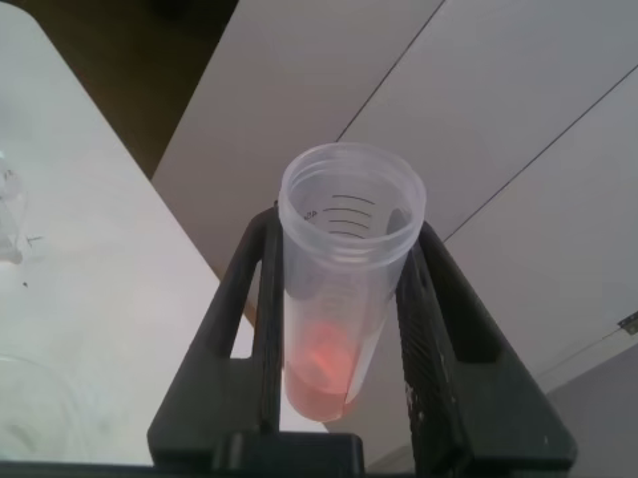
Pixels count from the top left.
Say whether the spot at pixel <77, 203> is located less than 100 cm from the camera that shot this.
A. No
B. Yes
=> B
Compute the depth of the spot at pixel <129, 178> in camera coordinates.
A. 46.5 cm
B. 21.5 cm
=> A
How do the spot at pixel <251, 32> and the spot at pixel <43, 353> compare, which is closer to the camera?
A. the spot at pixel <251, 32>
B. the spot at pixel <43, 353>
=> B
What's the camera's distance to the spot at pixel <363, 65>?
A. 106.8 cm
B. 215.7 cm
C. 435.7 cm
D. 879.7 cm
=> A
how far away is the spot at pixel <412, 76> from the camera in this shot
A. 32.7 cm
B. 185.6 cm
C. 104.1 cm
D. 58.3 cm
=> C
